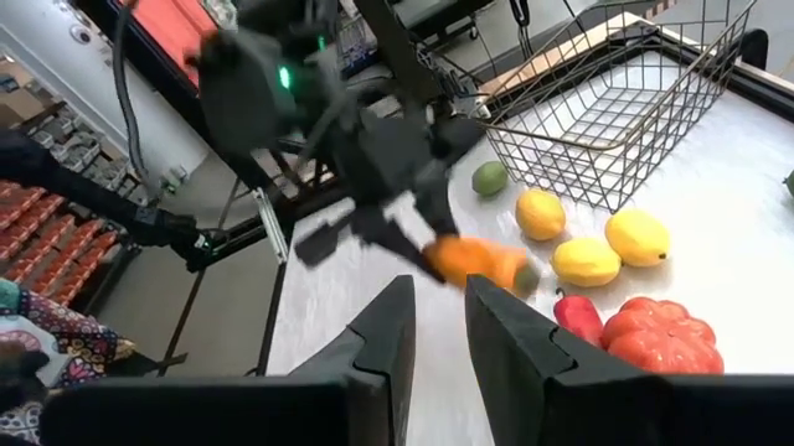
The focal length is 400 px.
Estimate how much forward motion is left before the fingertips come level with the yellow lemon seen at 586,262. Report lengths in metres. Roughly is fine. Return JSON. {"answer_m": 0.27}
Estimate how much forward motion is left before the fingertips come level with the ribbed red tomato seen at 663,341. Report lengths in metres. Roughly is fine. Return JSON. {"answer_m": 0.16}
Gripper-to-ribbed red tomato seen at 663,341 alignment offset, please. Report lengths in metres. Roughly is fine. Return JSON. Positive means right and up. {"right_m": 0.19, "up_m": -0.13}
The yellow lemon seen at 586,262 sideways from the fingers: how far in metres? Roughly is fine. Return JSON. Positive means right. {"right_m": 0.18}
